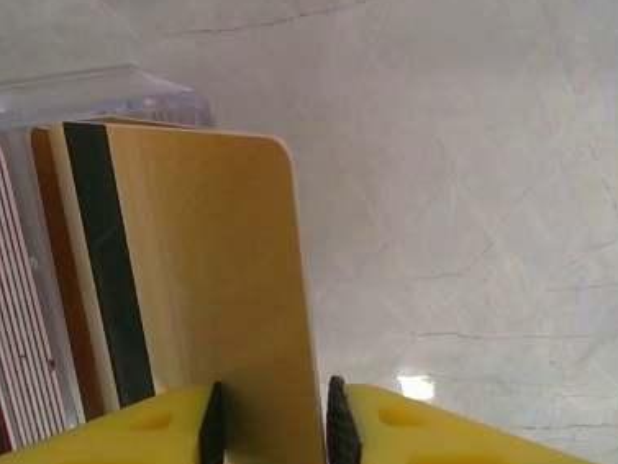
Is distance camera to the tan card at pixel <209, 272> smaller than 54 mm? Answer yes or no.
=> no
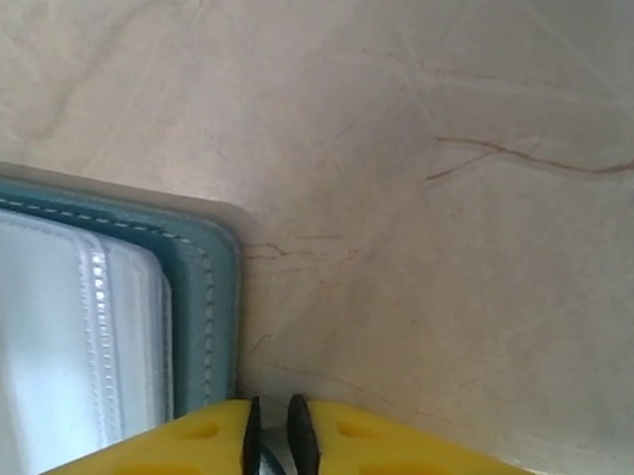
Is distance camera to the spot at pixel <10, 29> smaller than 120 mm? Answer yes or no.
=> yes
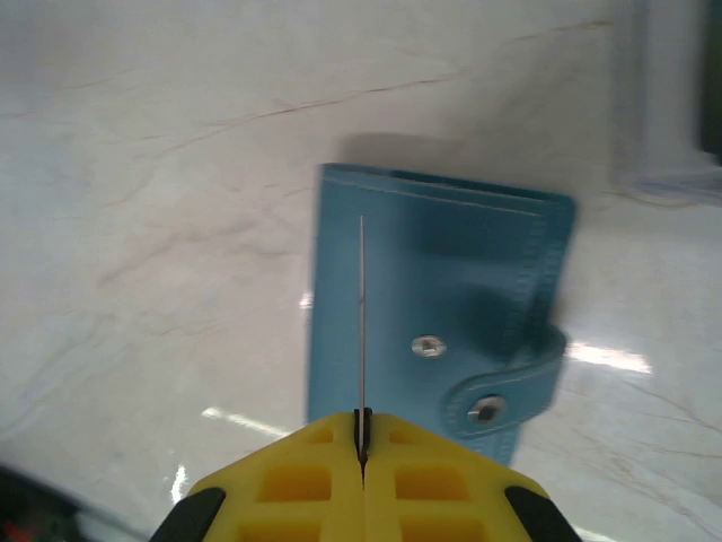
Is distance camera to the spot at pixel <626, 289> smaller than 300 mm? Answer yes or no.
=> yes
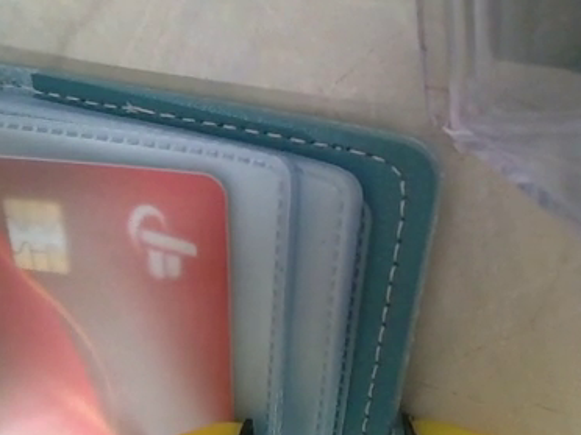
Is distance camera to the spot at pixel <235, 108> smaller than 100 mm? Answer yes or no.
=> yes
